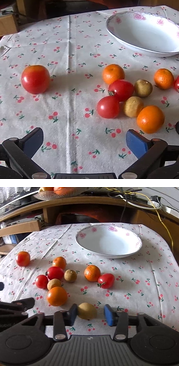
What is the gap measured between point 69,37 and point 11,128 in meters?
0.230

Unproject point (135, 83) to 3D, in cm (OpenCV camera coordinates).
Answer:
(6.6, -0.9, 21.1)

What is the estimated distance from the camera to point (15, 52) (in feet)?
0.980

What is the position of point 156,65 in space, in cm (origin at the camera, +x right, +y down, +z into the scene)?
(12.3, -4.4, 26.0)

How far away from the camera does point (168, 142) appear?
167 millimetres

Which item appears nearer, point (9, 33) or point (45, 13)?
point (9, 33)

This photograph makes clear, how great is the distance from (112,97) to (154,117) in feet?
0.185

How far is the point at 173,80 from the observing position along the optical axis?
20.9 cm

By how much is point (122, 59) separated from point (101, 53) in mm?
40

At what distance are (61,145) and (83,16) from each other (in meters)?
0.355

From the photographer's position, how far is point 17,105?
0.209 metres

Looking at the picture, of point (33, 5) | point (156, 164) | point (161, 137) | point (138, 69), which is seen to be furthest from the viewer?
point (33, 5)

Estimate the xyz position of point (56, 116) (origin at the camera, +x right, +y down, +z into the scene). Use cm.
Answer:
(-4.4, 3.6, 19.7)

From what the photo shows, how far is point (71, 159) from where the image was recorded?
16.0 centimetres

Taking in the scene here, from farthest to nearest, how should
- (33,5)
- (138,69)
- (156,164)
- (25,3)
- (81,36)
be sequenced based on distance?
(33,5) → (25,3) → (81,36) → (138,69) → (156,164)

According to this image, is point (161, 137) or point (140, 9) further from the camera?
point (140, 9)

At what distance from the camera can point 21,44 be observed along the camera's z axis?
0.320 meters

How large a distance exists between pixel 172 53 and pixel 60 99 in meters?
0.200

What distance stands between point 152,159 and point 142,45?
266 millimetres

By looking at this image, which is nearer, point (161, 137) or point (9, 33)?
point (161, 137)

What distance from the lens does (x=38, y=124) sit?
7.44 inches

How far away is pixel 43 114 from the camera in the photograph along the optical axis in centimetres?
20.0

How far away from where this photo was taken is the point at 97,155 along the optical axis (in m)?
0.163
